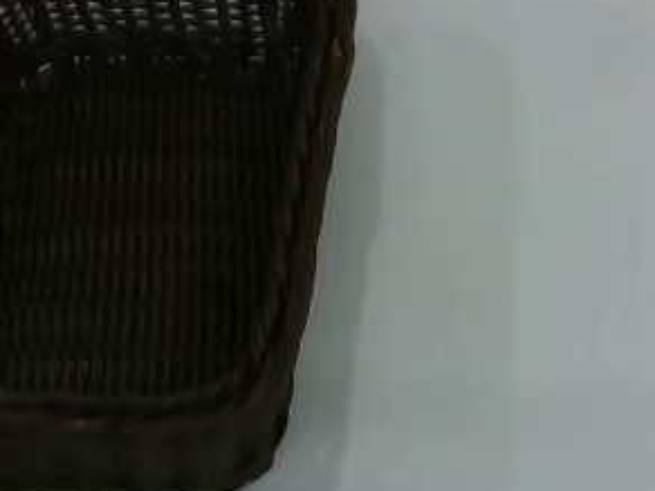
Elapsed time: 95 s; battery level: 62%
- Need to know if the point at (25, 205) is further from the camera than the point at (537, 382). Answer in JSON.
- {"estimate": true}
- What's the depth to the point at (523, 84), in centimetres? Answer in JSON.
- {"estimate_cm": 64.5}
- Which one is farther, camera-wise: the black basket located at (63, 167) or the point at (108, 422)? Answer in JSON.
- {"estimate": "black basket located at (63, 167)"}
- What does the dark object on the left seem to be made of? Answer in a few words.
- Woven wicker or similar strands
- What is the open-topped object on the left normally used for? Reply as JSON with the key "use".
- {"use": "holding or carrying items"}
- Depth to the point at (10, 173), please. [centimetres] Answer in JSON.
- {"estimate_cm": 64.1}
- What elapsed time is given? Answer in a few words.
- 95 s
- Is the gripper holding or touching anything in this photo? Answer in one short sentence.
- No gripper can be seen, and nothing appears to be held.
